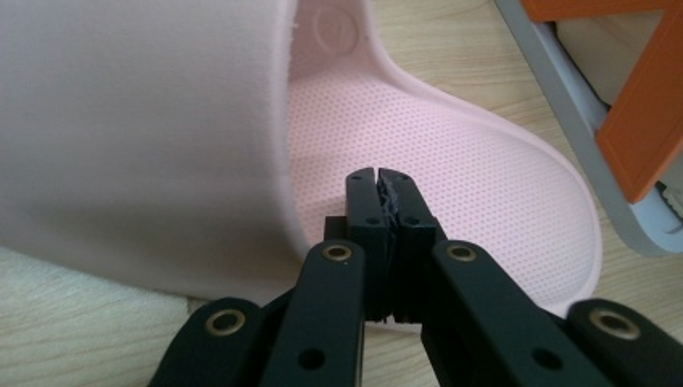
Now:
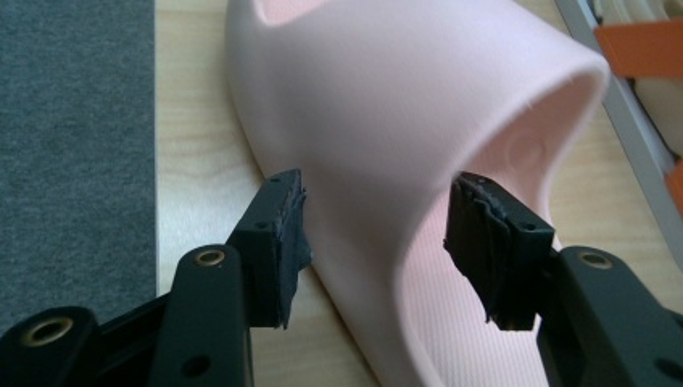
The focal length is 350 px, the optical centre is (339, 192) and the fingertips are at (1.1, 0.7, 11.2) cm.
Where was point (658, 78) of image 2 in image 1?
[578, 19]
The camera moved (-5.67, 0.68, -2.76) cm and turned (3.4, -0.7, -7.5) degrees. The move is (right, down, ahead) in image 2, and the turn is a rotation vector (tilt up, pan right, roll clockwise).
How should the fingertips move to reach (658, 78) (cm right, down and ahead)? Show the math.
In image 1: (578, 19)
Lens distortion: small
With the camera's turn undone = (578, 19) rotated by (-3.4, 0.7, 7.5) degrees = (597, 75)
Disparity in x = 597 - 658 = -61 px
Pixels from centre = 597 - 339 = 258 px
Depth = (focal length × move right - pixels from centre × move ahead) / disparity = (350 × (-5.67) - 258 × (-2.76)) / (-61) = (-1984.5 - (-712.08)) / (-61) = -1272.42 / (-61) = 20.9 cm
Right of the camera ≈ 19.2 cm
Down from the camera ≈ -6.9 cm
Offset = (right, down, depth) - fingertips = (19.2, -6.9, 20.9) - (1.1, 0.7, 11.2) = (18.1, -7.6, 9.7) cm
Would the fingertips close on that exact spot? no
